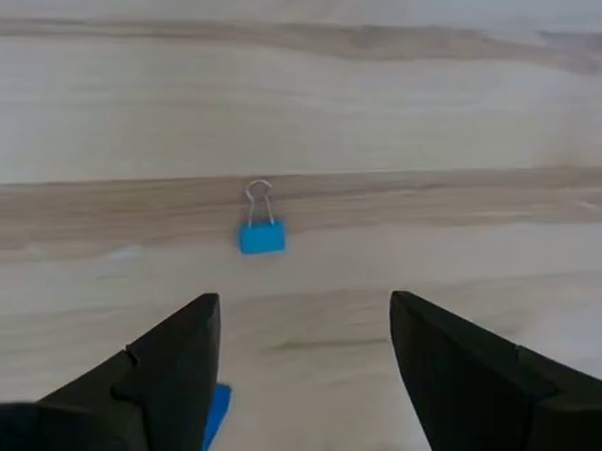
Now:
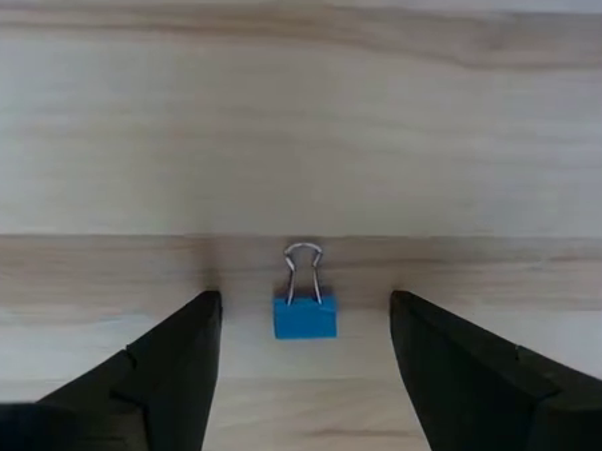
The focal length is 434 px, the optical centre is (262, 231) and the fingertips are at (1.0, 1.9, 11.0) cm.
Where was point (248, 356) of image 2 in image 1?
[222, 270]
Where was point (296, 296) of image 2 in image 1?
[256, 221]
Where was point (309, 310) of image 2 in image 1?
[266, 230]
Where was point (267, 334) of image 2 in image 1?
[236, 252]
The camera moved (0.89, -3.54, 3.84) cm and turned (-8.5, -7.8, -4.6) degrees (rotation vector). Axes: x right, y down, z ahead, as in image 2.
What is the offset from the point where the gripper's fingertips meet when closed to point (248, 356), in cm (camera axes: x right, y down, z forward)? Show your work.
Same point in image 1: (222, 270)
Lens distortion: small
Corrected for the turn = (222, 270) rotated by (8.5, 7.8, 4.6) degrees = (281, 204)
Shift in y = 204 − 356 = -152 px
Pixels from centre = 204 − 231 = -27 px
Depth = (focal length × move down − pixels from centre × move ahead) ÷ shift = (434 × (-3.54) − (-27) × 3.84) ÷ (-152) = (-1536.36 − (-103.68)) ÷ (-152) = -1432.68 ÷ (-152) = 9.4 cm
Right of the camera = (x − centre x) × depth ÷ focal length = (248 − 262) × 9.4 ÷ 434 = -0.3 cm
Down from the camera = (y − centre y) × depth ÷ focal length = (356 − 231) × 9.4 ÷ 434 = 2.7 cm
From the fingertips = (right, down, depth) − fingertips = (-0.3, 2.7, 9.4) − (1.0, 1.9, 11.0) = (-1.3, 0.8, -1.6) cm
Between the fingers? yes
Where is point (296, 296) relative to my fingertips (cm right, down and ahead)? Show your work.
Same point in image 1: (256, 221)
Lens distortion: small
Corrected for the turn = (256, 221) rotated by (8.5, 7.8, 4.6) degrees = (319, 157)
Shift in y = 157 − 296 = -139 px
Pixels from centre = 157 − 231 = -74 px
Depth = (focal length × move down − pixels from centre × move ahead) ÷ shift = (434 × (-3.54) − (-74) × 3.84) ÷ (-139) = (-1536.36 − (-284.16)) ÷ (-139) = -1252.2 ÷ (-139) = 9.0 cm
Right of the camera = (x − centre x) × depth ÷ focal length = (296 − 262) × 9.0 ÷ 434 = 0.7 cm
Down from the camera = (y − centre y) × depth ÷ focal length = (296 − 231) × 9.0 ÷ 434 = 1.3 cm
From the fingertips = (right, down, depth) − fingertips = (0.7, 1.3, 9.0) − (1.0, 1.9, 11.0) = (-0.3, -0.6, -2.0) cm
Between the fingers? maybe
